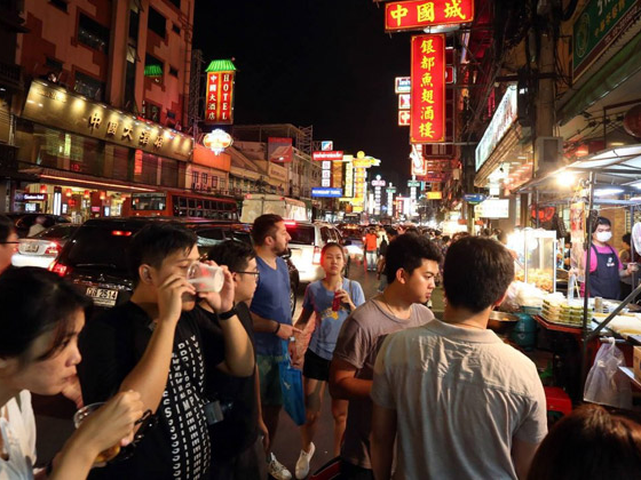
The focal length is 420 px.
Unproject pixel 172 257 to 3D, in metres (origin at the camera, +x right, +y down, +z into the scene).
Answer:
(-0.66, 0.08, 1.83)

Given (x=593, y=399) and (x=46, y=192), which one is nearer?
(x=593, y=399)

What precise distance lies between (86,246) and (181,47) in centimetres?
3576

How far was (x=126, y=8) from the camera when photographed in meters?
29.0

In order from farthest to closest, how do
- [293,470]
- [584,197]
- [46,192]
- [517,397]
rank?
[46,192]
[584,197]
[293,470]
[517,397]

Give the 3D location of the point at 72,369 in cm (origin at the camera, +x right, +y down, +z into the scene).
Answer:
(-79, 41, 131)

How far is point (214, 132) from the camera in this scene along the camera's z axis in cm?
3233

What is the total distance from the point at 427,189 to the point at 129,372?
67.9 metres

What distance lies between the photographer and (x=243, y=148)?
53.6 metres

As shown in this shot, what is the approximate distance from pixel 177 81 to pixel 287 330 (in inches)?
1475

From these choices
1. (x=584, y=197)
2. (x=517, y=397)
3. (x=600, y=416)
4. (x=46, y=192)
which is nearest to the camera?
(x=600, y=416)

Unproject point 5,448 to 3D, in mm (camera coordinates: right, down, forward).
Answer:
(-957, 634, 1233)

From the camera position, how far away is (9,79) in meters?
20.6

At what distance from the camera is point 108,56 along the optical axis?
28219 millimetres

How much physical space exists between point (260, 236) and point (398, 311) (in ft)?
6.14

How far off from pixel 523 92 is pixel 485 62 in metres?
7.72

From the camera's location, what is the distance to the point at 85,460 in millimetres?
1146

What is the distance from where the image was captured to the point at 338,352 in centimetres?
258

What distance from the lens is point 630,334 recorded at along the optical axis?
4.95 meters

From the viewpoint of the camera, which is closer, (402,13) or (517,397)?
(517,397)

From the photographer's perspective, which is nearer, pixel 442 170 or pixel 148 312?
pixel 148 312

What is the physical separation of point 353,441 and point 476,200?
18.9 meters

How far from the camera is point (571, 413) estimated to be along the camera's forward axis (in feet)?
3.99
